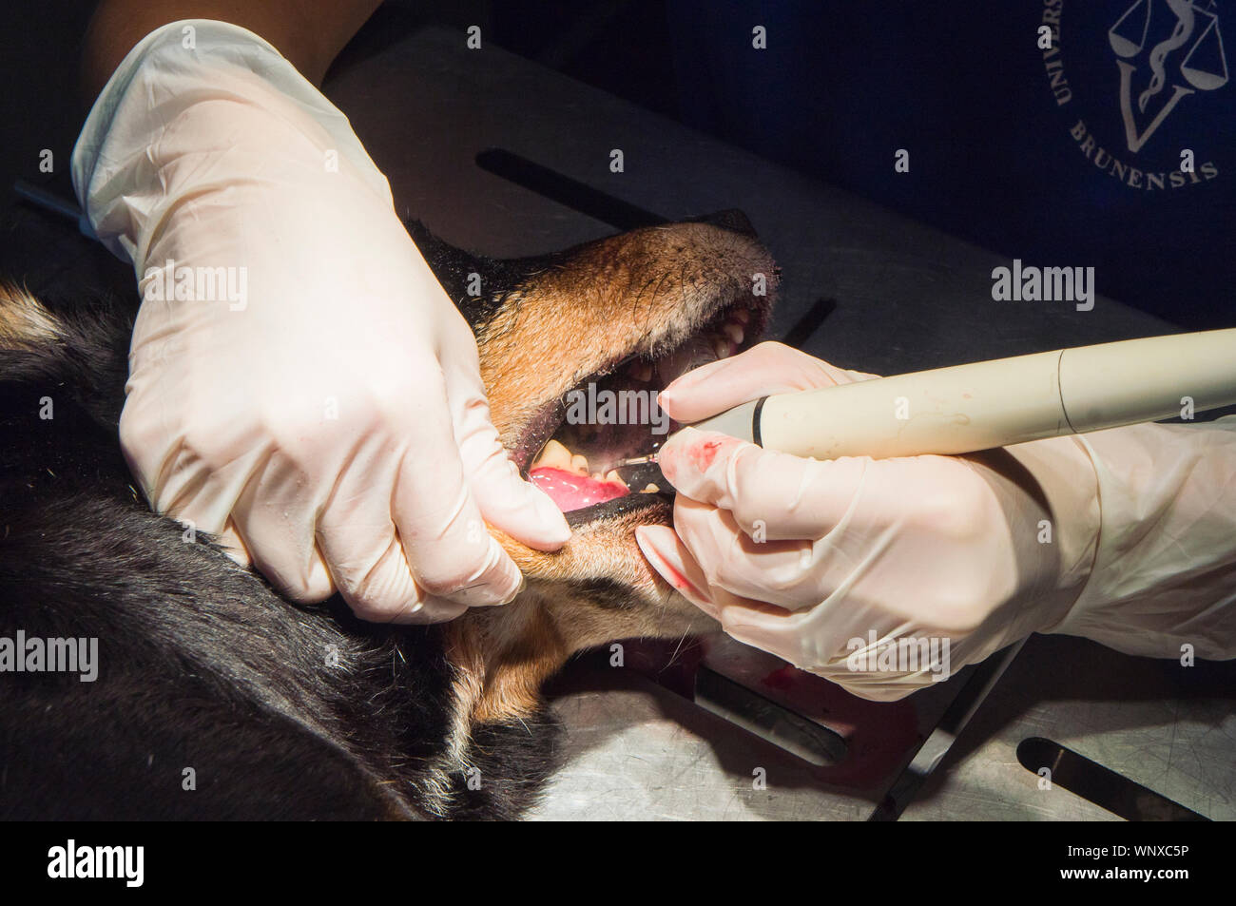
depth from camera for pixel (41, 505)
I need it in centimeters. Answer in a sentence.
From the lens, pixel (41, 505) is about 38.2 centimeters away.
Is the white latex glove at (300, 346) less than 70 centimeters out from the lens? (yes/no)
Yes.
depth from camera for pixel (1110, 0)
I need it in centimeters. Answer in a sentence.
Along the camera's viewing axis, pixel (1110, 0) is 52.4 centimeters out.
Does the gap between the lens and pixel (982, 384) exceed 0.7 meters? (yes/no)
No.
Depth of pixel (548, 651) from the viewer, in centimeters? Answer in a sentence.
Pixel (548, 651) is at a depth of 48.1 centimeters.
